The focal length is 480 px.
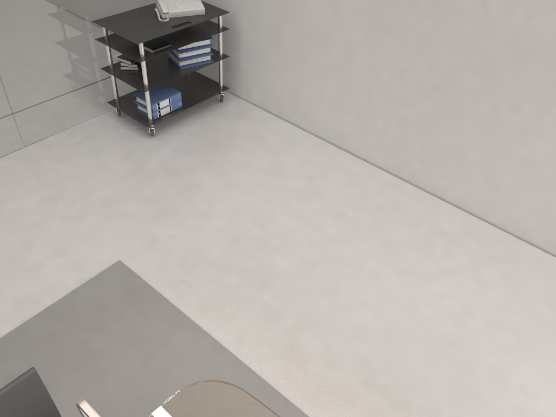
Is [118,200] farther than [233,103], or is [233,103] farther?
[233,103]

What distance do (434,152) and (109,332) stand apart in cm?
259

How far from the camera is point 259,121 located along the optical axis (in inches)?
176

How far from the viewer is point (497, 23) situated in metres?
2.93

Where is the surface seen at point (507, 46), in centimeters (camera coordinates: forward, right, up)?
(296, 141, 100)

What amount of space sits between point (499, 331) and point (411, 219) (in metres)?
1.02

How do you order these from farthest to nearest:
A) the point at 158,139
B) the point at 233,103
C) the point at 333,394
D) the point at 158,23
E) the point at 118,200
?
1. the point at 233,103
2. the point at 158,139
3. the point at 158,23
4. the point at 118,200
5. the point at 333,394

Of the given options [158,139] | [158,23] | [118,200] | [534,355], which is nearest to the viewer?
[534,355]

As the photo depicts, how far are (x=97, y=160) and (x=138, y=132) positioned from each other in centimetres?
50

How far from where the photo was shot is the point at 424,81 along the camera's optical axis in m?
3.42

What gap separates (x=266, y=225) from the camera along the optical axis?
3.46m

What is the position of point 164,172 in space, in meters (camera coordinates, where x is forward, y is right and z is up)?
(3.83, -0.90, 0.29)

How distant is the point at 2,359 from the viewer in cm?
256

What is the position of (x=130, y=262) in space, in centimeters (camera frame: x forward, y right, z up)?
(312, -95, -35)

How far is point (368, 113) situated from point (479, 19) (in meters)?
1.11

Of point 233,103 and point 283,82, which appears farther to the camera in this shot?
point 233,103

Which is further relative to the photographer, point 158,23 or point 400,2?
point 158,23

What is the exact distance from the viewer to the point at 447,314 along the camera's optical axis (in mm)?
2985

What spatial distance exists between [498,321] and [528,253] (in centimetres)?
73

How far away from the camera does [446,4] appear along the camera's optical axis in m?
3.07

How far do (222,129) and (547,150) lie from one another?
257 cm

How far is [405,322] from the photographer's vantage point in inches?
115

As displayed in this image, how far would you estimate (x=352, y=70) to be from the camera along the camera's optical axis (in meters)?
3.78
